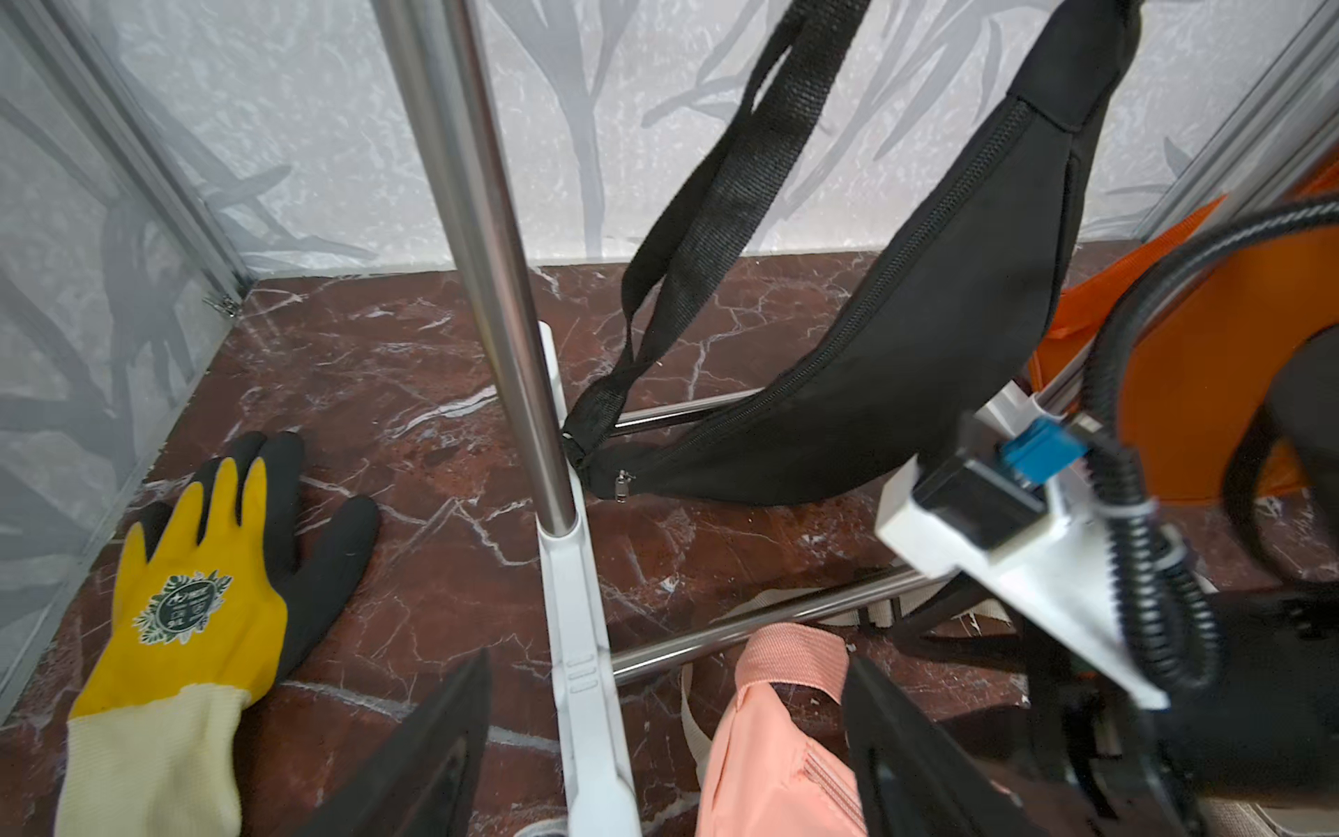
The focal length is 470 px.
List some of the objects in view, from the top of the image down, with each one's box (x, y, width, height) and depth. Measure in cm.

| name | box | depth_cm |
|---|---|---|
| black waist bag | [563, 0, 577, 505] | 23.0 |
| metal garment rack | [374, 0, 558, 836] | 10.5 |
| yellow work glove | [56, 432, 323, 405] | 26.6 |
| pink bag | [697, 624, 169, 213] | 20.3 |

